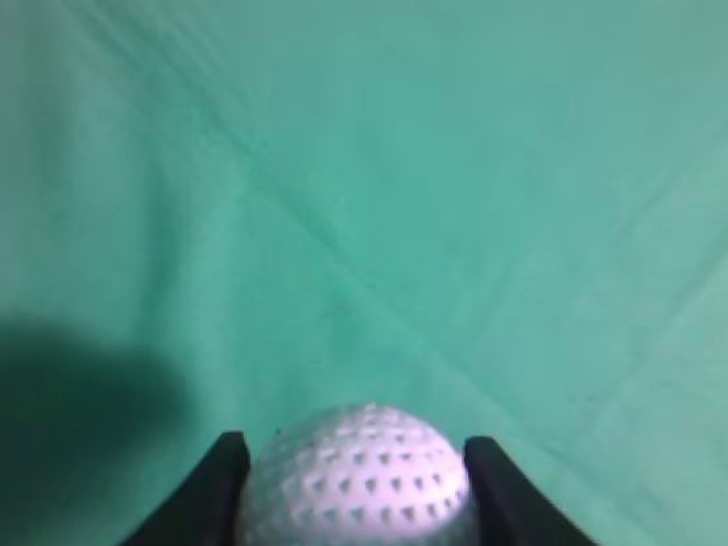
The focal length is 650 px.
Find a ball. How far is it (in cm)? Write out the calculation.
Pixel: (356, 537)
Endpoints: (238, 518), (476, 518)
Apparent span = 476 - 238 = 238 px
Real span ≈ 3.5 cm
Depth = focal length * real span / apparent span = 650 * 3.5 / 238 = 9.6 cm
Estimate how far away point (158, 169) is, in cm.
21.8
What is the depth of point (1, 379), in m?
0.213
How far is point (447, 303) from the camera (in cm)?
21.8
